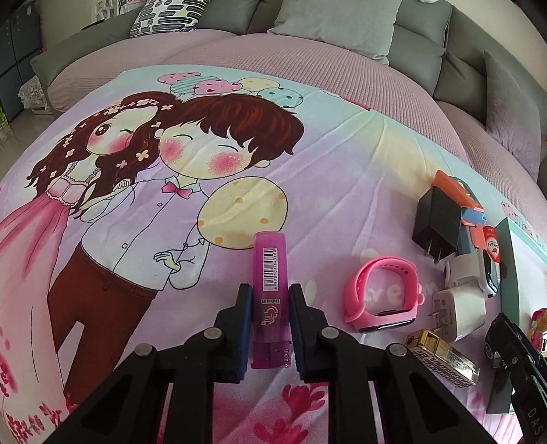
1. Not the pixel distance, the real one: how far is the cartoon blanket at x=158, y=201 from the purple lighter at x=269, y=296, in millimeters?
112 millimeters
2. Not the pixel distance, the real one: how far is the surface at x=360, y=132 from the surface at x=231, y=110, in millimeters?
149 millimeters
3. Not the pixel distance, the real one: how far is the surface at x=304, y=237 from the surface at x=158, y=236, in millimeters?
101 millimeters
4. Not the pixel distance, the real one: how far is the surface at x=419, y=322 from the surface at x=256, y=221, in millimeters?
143 millimeters
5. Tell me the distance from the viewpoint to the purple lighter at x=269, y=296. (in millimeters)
111 millimeters
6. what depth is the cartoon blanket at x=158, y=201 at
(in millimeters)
157 millimeters
